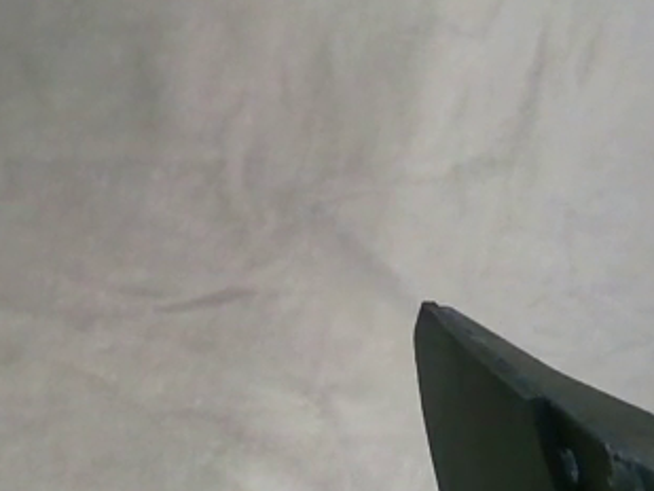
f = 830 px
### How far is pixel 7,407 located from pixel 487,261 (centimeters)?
15.7 centimetres

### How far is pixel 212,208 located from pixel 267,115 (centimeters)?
3.1 centimetres

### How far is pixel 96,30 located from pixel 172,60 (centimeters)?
2.2 centimetres

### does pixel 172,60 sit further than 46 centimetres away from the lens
no

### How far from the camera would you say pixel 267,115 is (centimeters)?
23.5 centimetres

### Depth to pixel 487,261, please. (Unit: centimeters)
28.1 centimetres

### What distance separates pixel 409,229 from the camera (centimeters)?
26.4 centimetres

